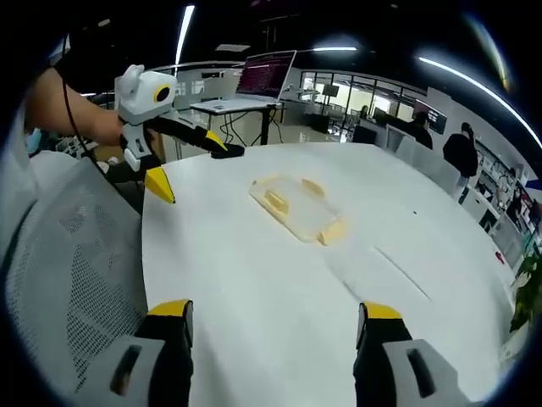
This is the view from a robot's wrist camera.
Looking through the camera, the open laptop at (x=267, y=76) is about 0.55 m away.
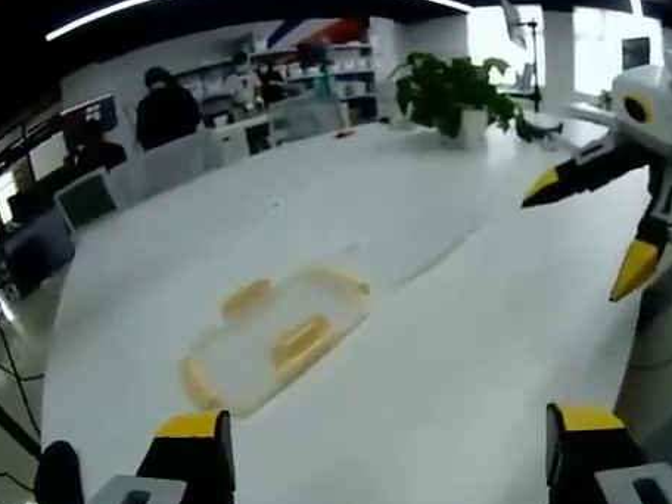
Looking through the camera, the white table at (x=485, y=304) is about 0.28 m away.
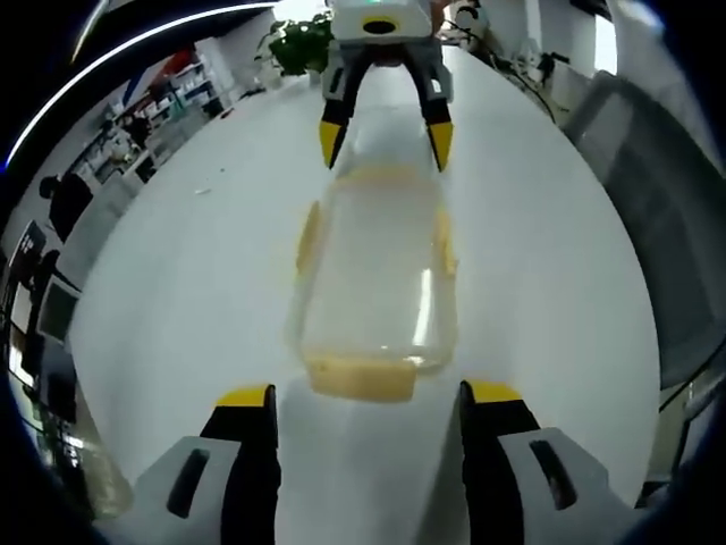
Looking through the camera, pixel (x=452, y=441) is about 0.11 m away.
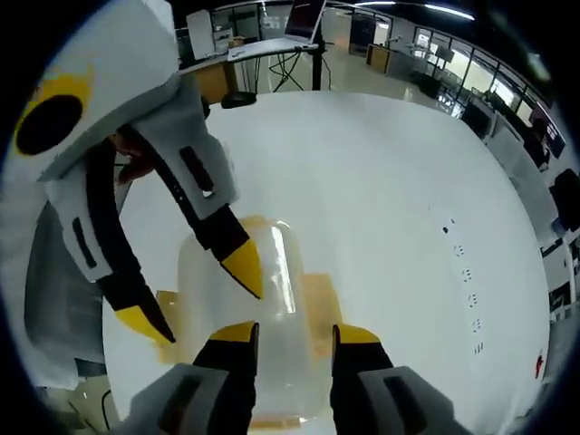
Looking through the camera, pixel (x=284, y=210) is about 0.25 m away.
